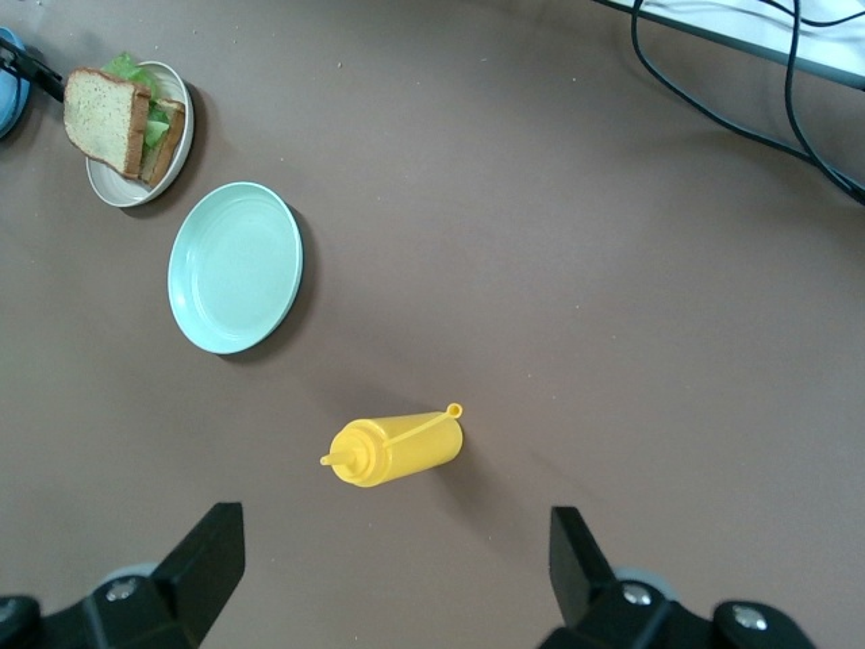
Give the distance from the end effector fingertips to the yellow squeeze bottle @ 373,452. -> 19.4 cm.
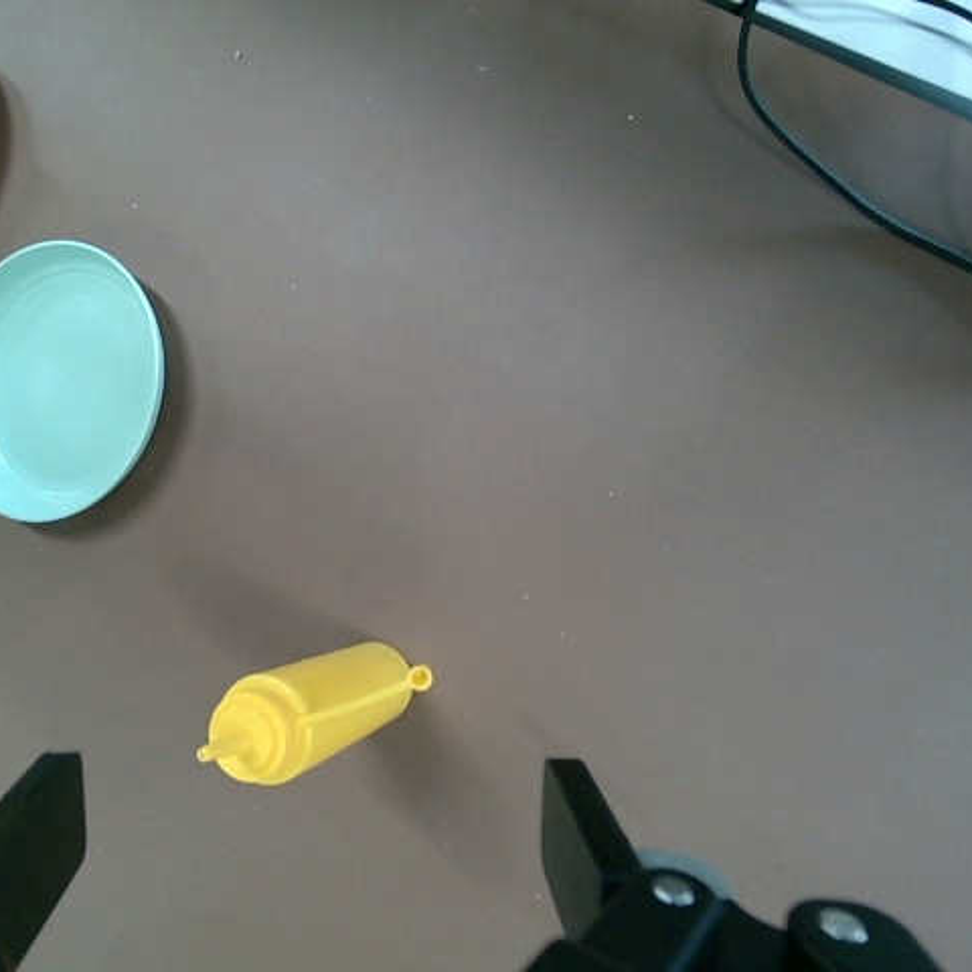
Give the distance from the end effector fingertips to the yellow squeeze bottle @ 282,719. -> 16.8 cm.
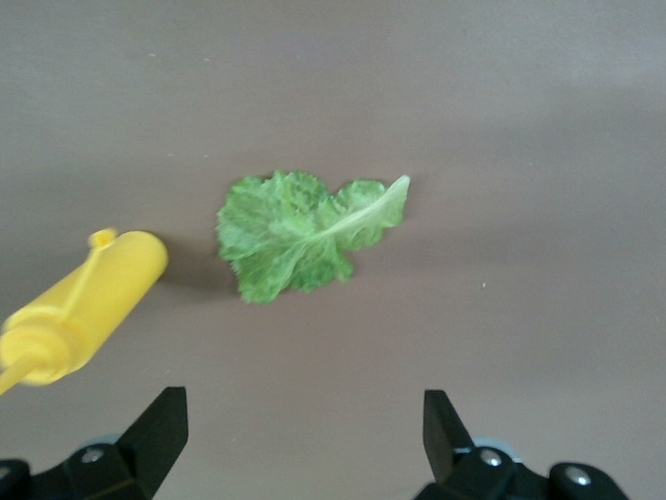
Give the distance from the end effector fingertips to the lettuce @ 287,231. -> 18.6 cm.
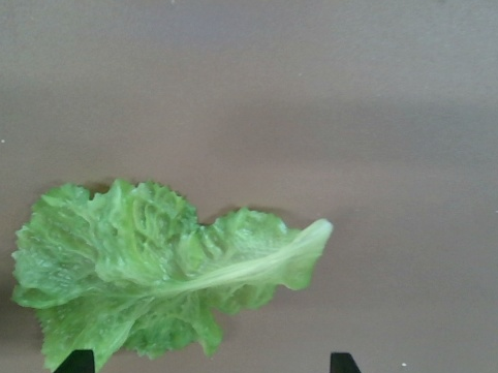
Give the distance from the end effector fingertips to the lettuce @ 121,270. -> 7.0 cm.
